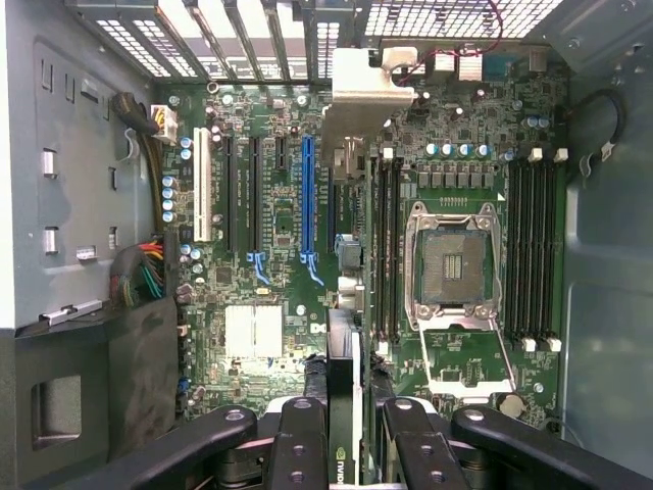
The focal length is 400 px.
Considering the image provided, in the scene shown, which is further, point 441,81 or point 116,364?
point 441,81

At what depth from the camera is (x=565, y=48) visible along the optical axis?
258mm

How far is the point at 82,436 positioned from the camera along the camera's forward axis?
0.197 meters

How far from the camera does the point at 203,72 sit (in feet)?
0.968

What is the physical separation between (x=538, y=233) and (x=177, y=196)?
288mm

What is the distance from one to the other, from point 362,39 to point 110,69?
0.553ft

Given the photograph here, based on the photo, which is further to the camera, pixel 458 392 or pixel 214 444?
pixel 458 392

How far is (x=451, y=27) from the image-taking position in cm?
26.3

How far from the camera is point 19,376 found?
0.175 m

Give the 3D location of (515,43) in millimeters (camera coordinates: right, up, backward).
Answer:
(136, 147, -283)

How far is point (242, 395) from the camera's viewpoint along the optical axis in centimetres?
32.5

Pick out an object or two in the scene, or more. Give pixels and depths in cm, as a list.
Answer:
- open processor socket [449, 264]: 32.0 cm
- motherboard [277, 305]: 32.0 cm

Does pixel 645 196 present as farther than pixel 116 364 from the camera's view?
Yes

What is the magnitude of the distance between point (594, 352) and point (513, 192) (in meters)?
0.132

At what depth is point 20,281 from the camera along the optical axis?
0.179 meters

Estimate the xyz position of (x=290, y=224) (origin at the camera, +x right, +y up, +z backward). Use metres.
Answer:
(-0.028, 0.020, -0.319)

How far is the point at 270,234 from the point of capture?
1.045 feet

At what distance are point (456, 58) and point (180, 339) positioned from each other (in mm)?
300
